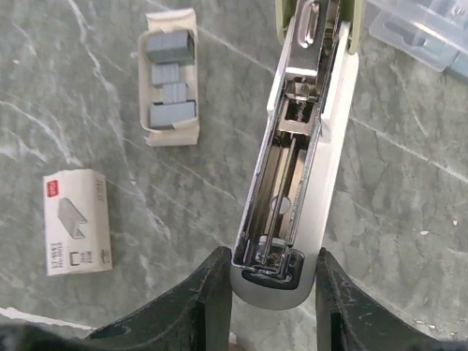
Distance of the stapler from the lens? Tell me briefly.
Estimated at 12.7 cm.

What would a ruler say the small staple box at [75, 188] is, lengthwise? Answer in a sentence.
I'd say 5.4 cm.

